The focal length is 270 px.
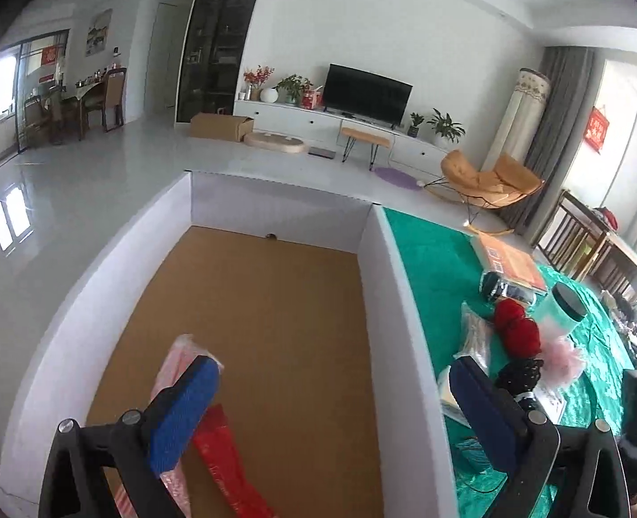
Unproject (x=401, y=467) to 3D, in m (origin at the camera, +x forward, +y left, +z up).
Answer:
(0.167, -0.066, -0.167)

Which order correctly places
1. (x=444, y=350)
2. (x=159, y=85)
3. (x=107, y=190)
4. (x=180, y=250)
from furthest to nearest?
(x=159, y=85)
(x=107, y=190)
(x=180, y=250)
(x=444, y=350)

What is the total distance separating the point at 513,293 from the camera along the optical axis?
0.407 metres

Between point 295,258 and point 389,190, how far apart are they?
1993mm

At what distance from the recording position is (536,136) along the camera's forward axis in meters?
1.925

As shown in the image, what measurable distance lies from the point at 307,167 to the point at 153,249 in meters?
2.112

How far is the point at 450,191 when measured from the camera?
230.3 cm

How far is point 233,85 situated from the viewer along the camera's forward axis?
8.088 feet

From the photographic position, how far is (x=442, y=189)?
2.325m

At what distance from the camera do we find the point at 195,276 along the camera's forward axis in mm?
343

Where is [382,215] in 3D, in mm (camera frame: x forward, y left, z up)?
(385, -92, 64)

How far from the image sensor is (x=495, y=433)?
59mm

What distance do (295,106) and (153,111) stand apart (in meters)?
2.573

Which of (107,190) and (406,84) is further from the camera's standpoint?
(406,84)

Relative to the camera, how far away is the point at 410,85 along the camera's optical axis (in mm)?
2294

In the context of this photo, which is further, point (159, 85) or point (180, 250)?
point (159, 85)

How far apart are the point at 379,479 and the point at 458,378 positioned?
17.9 cm

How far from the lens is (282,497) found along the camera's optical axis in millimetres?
163

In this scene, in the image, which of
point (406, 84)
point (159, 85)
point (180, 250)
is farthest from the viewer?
point (159, 85)

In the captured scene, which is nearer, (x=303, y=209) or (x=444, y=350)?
(x=444, y=350)

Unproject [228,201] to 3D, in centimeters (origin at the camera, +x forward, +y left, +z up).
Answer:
(40.6, 14.0, 9.0)

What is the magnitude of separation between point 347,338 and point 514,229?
108.44 inches

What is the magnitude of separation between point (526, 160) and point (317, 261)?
2.902m
